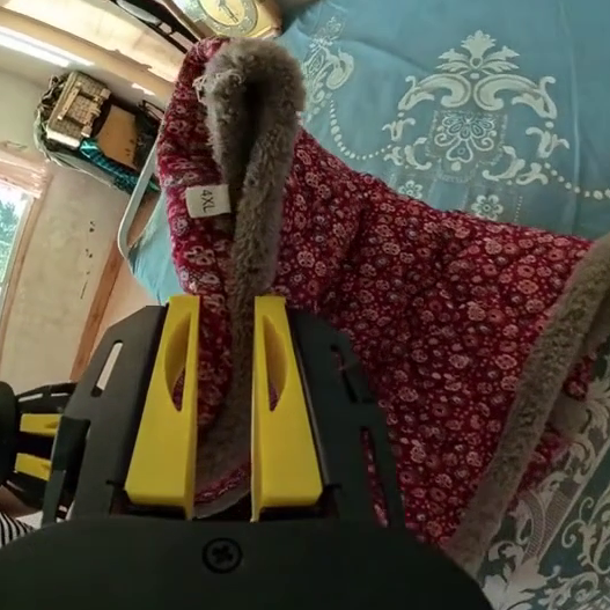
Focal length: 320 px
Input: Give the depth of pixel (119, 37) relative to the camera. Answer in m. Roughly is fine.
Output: 1.40 m.
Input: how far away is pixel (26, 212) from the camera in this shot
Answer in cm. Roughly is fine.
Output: 244 cm.
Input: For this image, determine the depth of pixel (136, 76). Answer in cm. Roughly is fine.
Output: 183 cm.
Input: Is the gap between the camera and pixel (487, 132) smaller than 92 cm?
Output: Yes.
